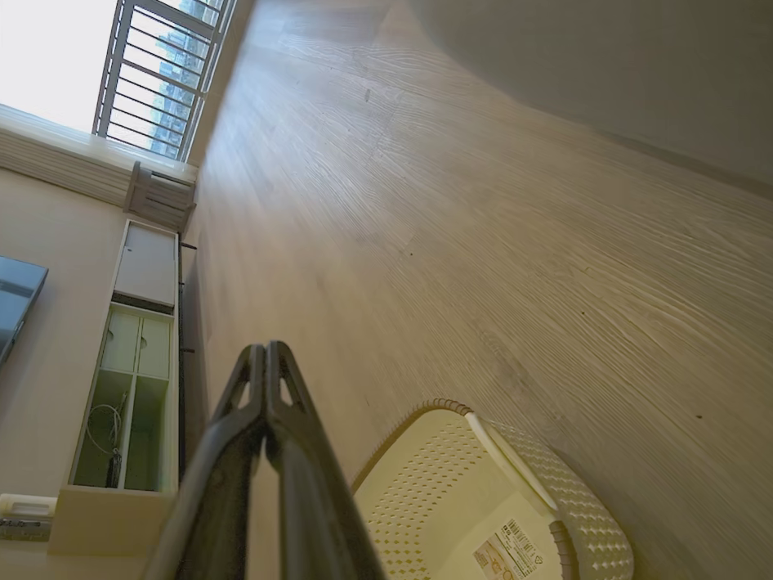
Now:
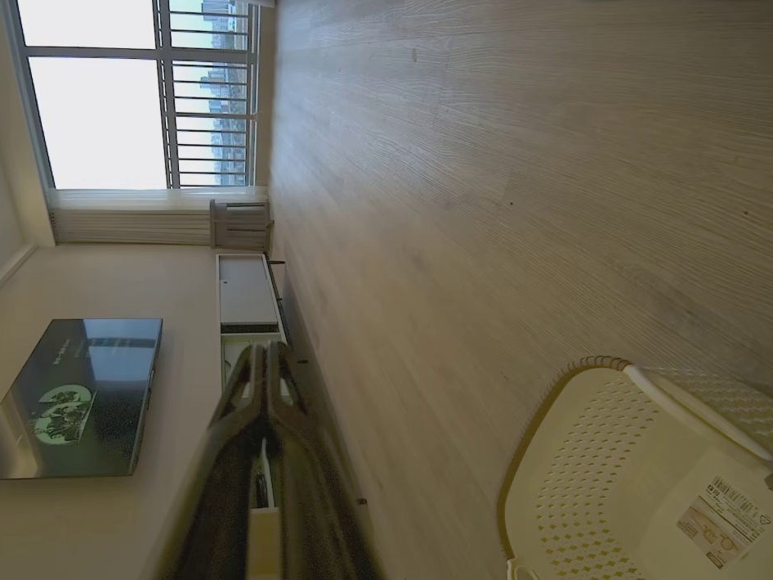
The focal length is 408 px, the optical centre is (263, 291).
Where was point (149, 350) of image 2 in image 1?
[24, 299]
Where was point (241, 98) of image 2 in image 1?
[195, 72]
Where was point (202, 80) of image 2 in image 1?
[160, 38]
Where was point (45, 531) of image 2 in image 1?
out of view
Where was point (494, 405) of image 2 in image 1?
[351, 426]
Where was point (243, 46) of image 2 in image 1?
[211, 21]
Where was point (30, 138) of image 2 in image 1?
out of view
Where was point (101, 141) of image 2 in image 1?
[30, 59]
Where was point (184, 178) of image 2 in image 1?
[113, 129]
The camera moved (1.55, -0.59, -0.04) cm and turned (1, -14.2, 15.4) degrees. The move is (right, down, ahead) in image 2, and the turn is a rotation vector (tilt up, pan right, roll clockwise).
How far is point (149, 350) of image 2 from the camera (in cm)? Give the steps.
Match in image 1: (24, 299)
Lens distortion: small
Without the rotation = (24, 299) rotated by (-1, 14.2, -15.4) degrees = (154, 349)
Parallax in x = 154 - 149 = 5 px, too small to triangulate
Depth ≈ 249.8 cm
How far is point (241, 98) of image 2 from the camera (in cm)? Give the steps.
Match in image 1: (195, 72)
Lens distortion: small
Without the rotation = (195, 72) rotated by (-1, 14.2, -15.4) degrees = (243, 98)
Parallax in x = 243 - 241 = 2 px, too small to triangulate
Depth ≈ 395.0 cm
